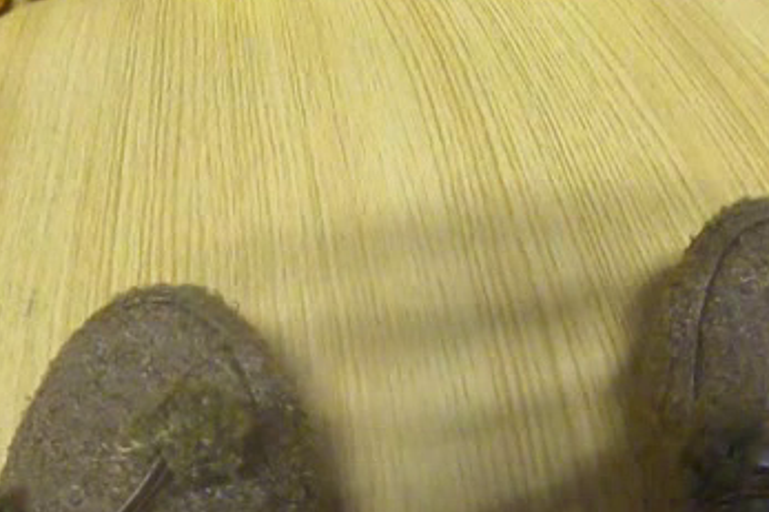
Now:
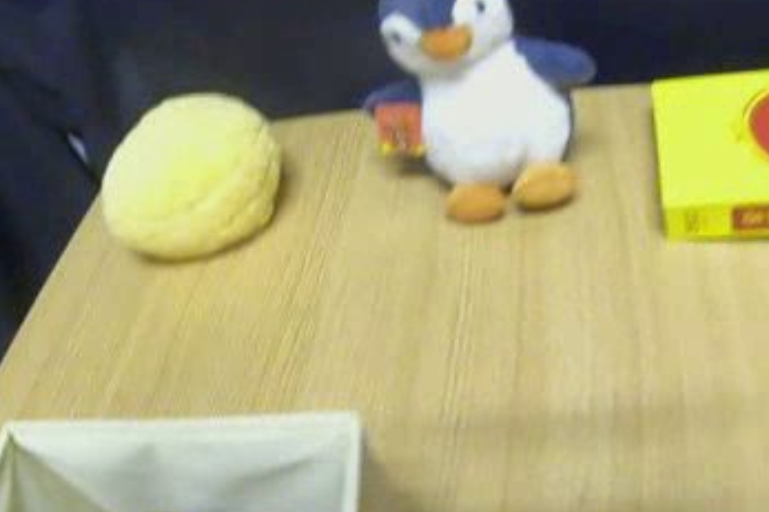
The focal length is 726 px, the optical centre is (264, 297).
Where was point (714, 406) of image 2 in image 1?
[227, 142]
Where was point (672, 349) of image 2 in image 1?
[174, 90]
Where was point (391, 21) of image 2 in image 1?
out of view
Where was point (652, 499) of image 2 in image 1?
[129, 279]
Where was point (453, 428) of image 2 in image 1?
out of view
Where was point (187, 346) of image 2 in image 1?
out of view
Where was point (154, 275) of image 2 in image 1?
out of view
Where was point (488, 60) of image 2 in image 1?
out of view
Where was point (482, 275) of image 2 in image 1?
out of view
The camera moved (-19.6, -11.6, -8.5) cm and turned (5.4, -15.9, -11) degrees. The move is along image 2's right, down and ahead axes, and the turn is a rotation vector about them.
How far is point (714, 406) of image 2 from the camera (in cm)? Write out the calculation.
In image 1: (227, 142)
Lens distortion: too large to triangulate
Estimated depth ≈ 37.9 cm
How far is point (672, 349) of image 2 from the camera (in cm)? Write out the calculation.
In image 1: (174, 90)
Lens distortion: too large to triangulate
Estimated depth ≈ 41.9 cm
